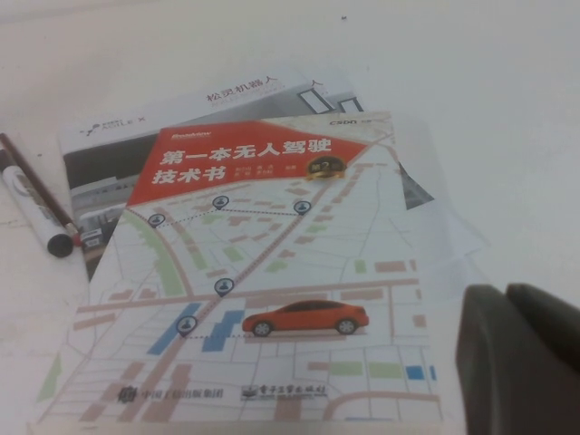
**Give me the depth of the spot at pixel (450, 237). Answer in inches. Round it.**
It's about 13in away.

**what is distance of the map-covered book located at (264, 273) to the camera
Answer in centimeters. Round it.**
Around 30cm.

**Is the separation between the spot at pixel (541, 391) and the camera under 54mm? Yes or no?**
no

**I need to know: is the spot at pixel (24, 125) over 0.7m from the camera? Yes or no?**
no

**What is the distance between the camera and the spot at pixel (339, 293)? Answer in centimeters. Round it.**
Roughly 28cm from the viewpoint.

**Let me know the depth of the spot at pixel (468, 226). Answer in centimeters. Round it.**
33cm or so.

